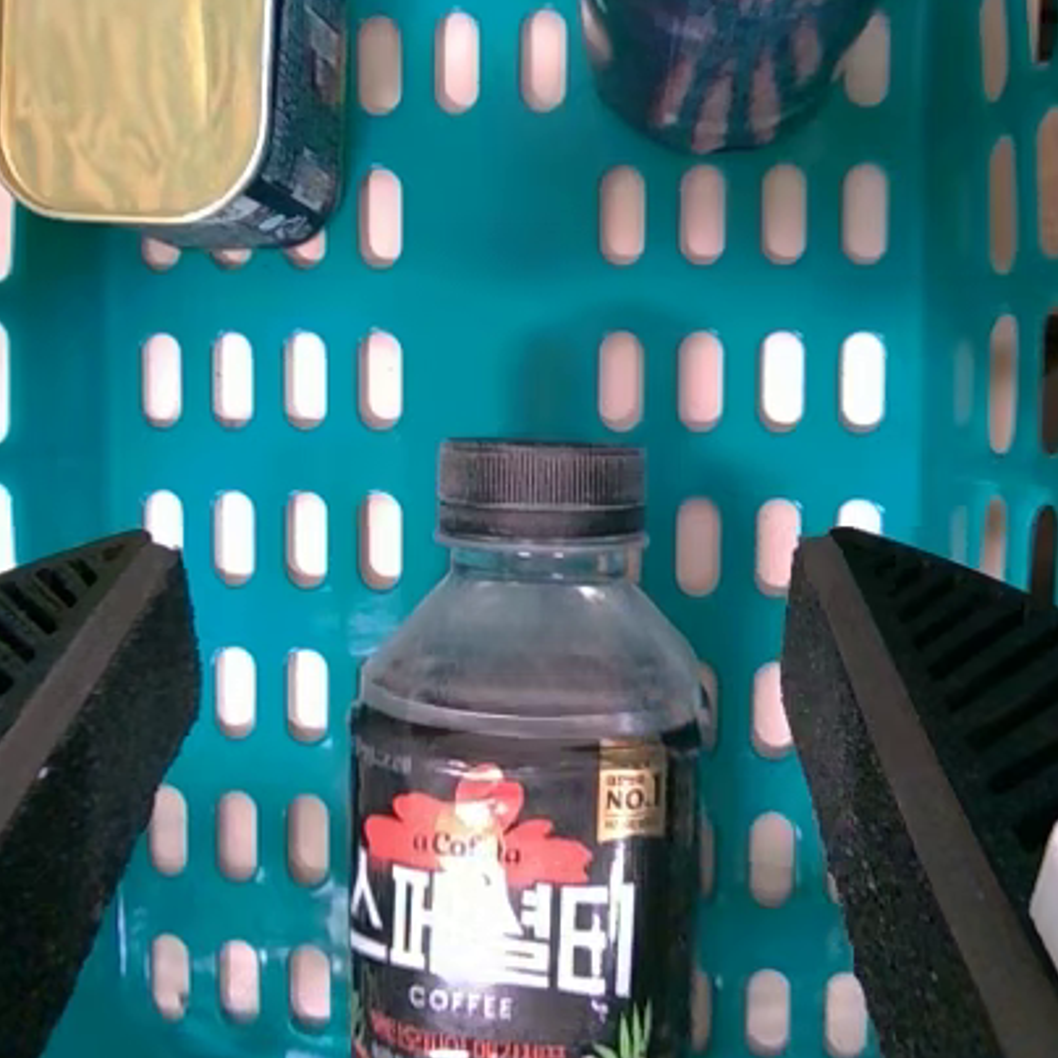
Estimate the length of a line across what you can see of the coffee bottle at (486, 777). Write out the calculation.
True size ≈ 6.0 cm
Edge pixels: (352, 777), (697, 777)
Size in the image = 697 - 352 = 345 px
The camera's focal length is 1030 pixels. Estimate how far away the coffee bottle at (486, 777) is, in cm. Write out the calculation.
Depth = focal length × true size / size in the image = 1030 × 6.0 / 345 = 17.9 cm
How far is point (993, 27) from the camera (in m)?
0.195
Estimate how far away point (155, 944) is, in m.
0.251
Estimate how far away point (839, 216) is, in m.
0.228
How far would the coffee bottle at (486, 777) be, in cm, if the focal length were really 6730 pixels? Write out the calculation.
Depth = focal length × true size / size in the image = 6730 × 6.0 / 345 = 117.0 cm
